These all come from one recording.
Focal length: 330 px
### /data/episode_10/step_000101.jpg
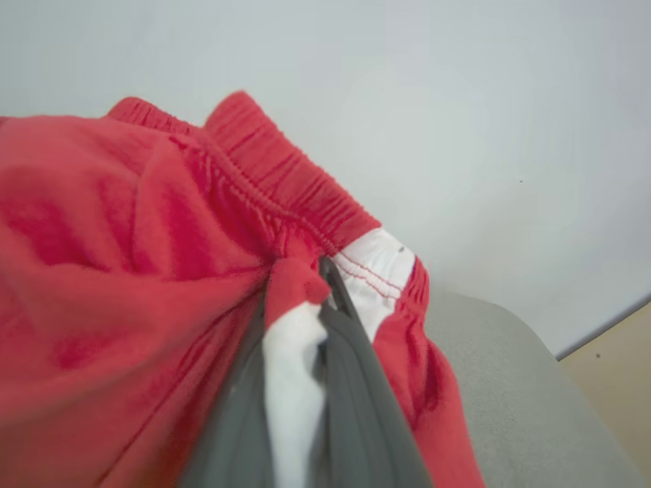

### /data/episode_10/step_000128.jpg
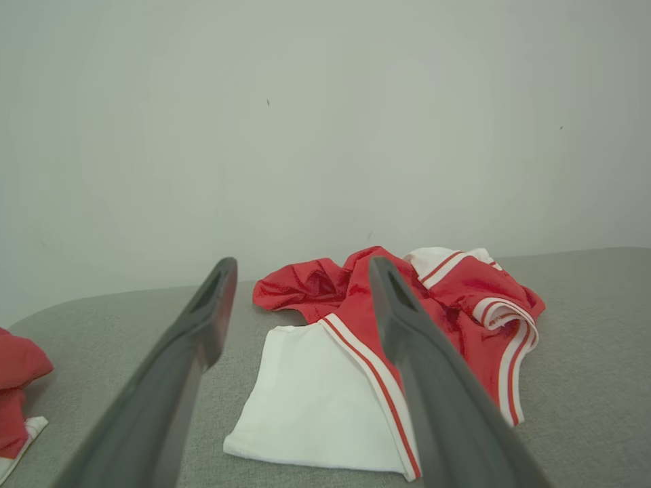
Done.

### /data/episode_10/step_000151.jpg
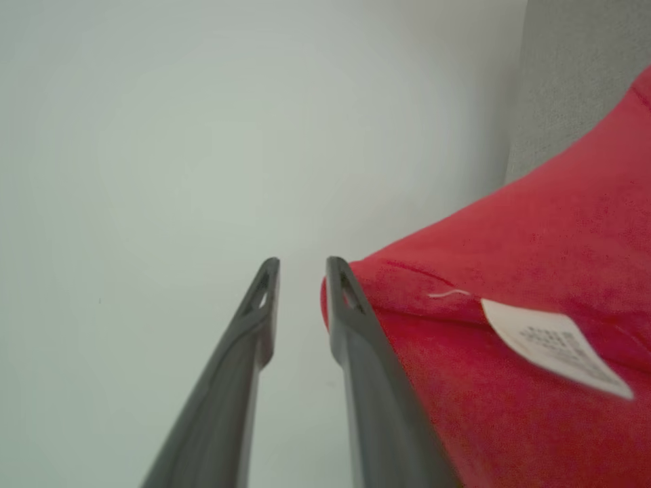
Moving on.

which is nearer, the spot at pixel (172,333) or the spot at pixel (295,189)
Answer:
the spot at pixel (172,333)
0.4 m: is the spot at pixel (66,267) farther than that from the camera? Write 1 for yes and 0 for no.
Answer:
0
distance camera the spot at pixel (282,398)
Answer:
about 0.292 m
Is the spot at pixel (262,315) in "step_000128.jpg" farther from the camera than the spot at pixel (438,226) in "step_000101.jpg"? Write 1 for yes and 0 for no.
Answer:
0
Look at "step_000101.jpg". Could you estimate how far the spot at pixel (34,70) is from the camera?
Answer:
about 0.352 m
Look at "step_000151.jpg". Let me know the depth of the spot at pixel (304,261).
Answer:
about 0.321 m
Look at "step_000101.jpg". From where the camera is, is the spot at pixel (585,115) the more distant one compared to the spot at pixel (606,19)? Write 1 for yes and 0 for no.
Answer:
1
